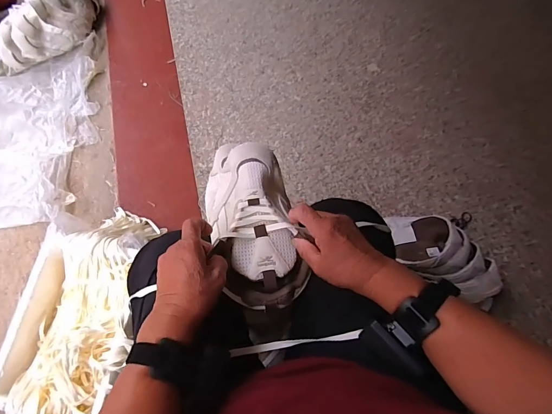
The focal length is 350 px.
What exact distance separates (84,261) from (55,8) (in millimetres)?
820

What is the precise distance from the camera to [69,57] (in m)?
1.120

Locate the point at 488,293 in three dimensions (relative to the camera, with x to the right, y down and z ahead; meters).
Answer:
(0.444, 0.182, 0.797)

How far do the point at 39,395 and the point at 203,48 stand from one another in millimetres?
1049

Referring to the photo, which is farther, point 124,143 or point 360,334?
point 124,143

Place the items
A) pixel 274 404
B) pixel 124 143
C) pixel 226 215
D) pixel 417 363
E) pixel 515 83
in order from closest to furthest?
1. pixel 274 404
2. pixel 417 363
3. pixel 226 215
4. pixel 124 143
5. pixel 515 83

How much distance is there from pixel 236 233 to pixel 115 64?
0.931m

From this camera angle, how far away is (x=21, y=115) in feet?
3.337

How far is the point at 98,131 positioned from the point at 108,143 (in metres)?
0.064

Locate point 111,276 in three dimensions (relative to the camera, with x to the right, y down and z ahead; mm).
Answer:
(-342, 145, 707)

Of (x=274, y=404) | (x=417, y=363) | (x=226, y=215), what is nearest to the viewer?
(x=274, y=404)

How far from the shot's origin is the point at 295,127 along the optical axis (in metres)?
1.069

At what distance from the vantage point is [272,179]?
0.488m

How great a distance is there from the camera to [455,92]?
1.152 m

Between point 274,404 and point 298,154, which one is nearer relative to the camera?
point 274,404

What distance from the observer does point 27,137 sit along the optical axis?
100.2 cm

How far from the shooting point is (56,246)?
0.719m

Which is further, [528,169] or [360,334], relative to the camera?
[528,169]

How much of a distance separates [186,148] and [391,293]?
777 mm

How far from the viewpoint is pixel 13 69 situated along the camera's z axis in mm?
1065

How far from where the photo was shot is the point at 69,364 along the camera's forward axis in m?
0.609

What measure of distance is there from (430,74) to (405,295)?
3.327ft

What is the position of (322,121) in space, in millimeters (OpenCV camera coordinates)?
(137, -256, 1085)
